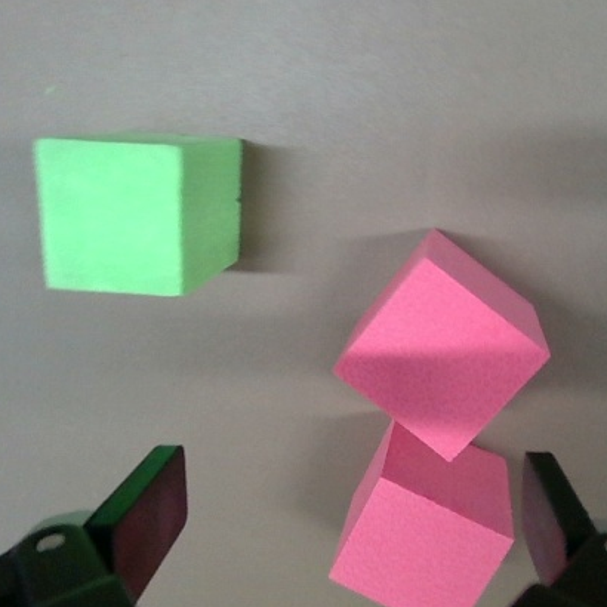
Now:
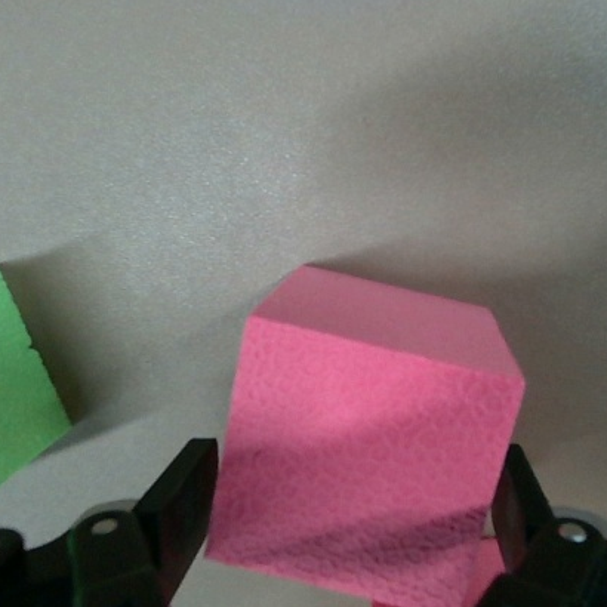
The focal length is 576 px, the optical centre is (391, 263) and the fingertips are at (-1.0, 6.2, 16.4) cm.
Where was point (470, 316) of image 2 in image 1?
[523, 304]
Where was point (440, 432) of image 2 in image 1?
[492, 362]
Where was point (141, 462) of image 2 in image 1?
[272, 301]
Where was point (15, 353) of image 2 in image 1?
[228, 200]
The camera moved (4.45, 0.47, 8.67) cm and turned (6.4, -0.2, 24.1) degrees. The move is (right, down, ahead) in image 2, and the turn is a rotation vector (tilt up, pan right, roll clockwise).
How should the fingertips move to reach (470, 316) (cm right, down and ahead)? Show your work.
Same point in image 1: (523, 304)
Lens distortion: small
Without the rotation = (523, 304) rotated by (-6.4, 0.2, -24.1) degrees = (545, 309)
Disparity in x = 545 - 470 = 75 px
Pixels from centre = 545 - 391 = 154 px
Depth = (focal length * move right - pixels from centre * move ahead) / disparity = (576 * 4.45 - 154 * 8.67) / 75 = (2563.2 - 1335.18) / 75 = 1228.02 / 75 = 16.4 cm
Right of the camera = (x - centre x) * depth / focal length = (470 - 391) * 16.4 / 576 = 2.2 cm
Down from the camera = (y - centre y) * depth / focal length = (316 - 263) * 16.4 / 576 = 1.5 cm
Offset = (right, down, depth) - fingertips = (2.2, 1.5, 16.4) - (-1.0, 6.2, 16.4) = (3.2, -4.7, 0.0) cm
Would closing now pinch that exact spot? no
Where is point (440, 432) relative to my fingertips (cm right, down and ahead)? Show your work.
Same point in image 1: (492, 362)
Lens distortion: small
Without the rotation = (492, 362) rotated by (-6.4, 0.2, -24.1) degrees = (542, 376)
Disparity in x = 542 - 440 = 102 px
Pixels from centre = 542 - 391 = 151 px
Depth = (focal length * move right - pixels from centre * move ahead) / disparity = (576 * 4.45 - 151 * 8.67) / 102 = (2563.2 - 1309.17) / 102 = 1254.03 / 102 = 12.3 cm
Right of the camera = (x - centre x) * depth / focal length = (440 - 391) * 12.3 / 576 = 1.0 cm
Down from the camera = (y - centre y) * depth / focal length = (432 - 263) * 12.3 / 576 = 3.6 cm
Offset = (right, down, depth) - fingertips = (1.0, 3.6, 12.3) - (-1.0, 6.2, 16.4) = (2.0, -2.6, -4.1) cm
Would closing now pinch that exact spot? no
